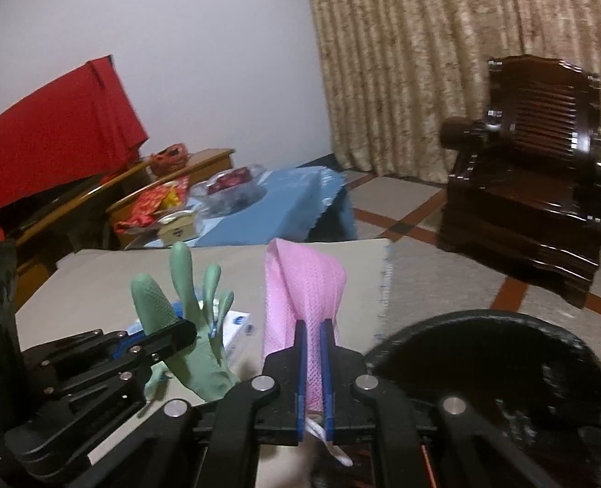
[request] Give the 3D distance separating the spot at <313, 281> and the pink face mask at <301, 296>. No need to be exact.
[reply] 1 cm
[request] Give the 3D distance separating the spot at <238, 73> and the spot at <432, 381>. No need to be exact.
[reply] 225 cm
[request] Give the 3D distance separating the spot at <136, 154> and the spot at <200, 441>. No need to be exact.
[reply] 165 cm
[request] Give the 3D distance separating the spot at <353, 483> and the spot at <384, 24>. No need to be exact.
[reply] 245 cm
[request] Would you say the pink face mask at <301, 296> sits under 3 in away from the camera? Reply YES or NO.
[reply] NO
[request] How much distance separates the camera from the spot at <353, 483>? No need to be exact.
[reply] 18 cm
